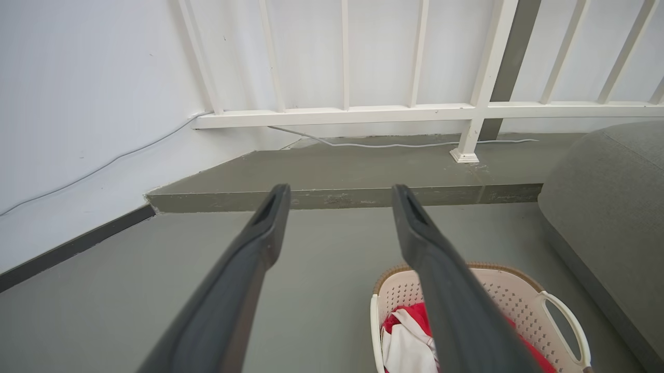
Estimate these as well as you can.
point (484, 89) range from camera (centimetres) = 70.9
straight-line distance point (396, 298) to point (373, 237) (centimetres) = 21.5
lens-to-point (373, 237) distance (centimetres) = 68.9
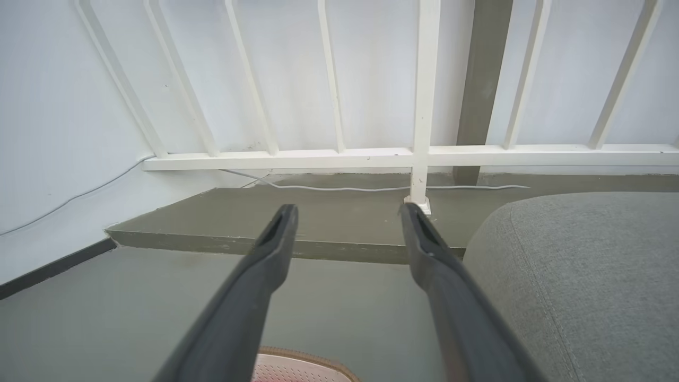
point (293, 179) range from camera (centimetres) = 99.3
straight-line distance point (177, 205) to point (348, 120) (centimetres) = 69.2
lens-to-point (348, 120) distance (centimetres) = 90.1
